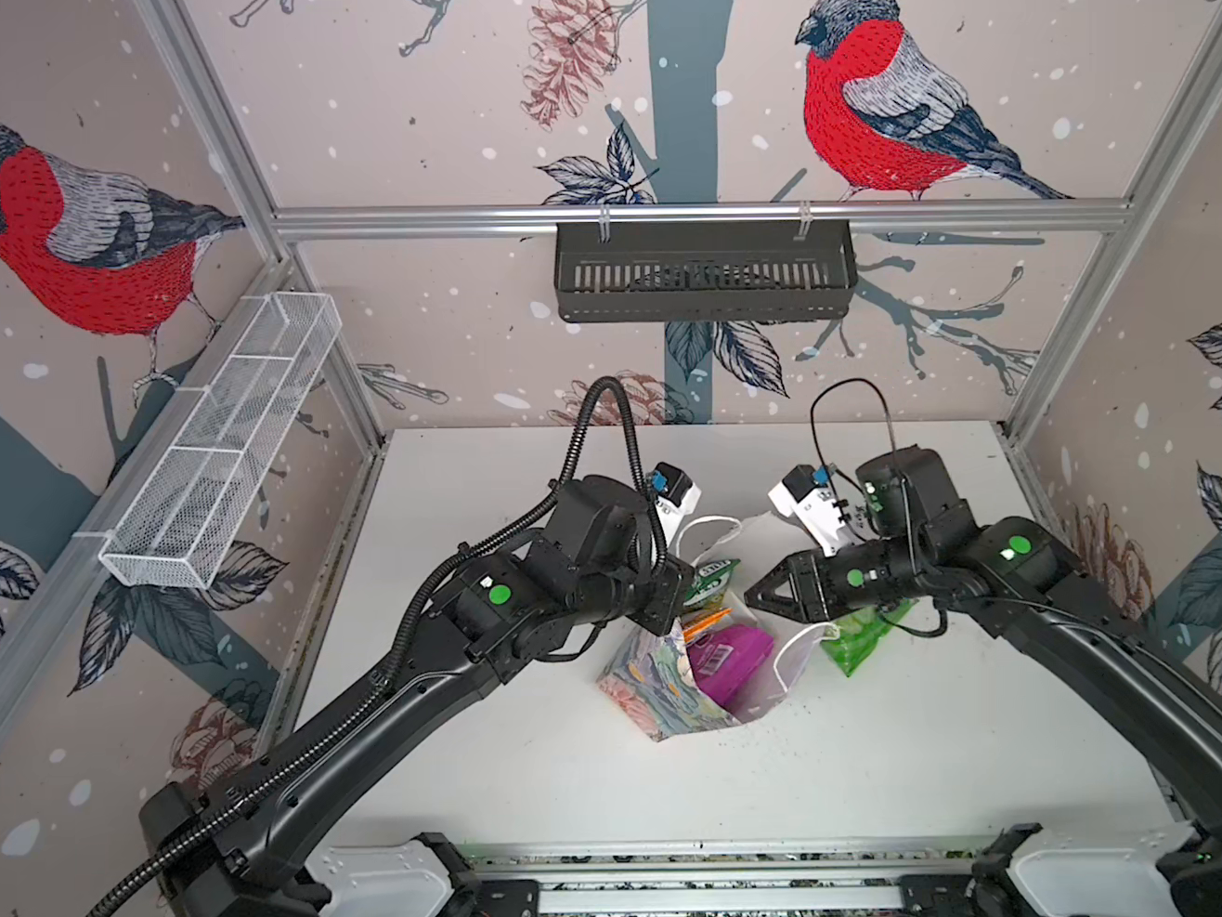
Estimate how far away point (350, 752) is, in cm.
42.2
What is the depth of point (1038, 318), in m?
1.092
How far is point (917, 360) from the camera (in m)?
1.172
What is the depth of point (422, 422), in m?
1.262
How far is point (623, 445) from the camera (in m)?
0.593
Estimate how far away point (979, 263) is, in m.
1.030
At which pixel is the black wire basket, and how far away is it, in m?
(644, 277), 1.067 m
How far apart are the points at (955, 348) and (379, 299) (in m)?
0.954
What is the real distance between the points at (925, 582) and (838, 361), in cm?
71.5
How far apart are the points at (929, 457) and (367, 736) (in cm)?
45.9
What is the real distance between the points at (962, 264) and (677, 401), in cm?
51.1
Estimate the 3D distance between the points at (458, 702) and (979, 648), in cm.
77.7
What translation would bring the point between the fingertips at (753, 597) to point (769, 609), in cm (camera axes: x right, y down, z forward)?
1.0, 0.5, -3.7
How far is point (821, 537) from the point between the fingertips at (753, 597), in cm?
10.9
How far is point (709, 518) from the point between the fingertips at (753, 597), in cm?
11.3
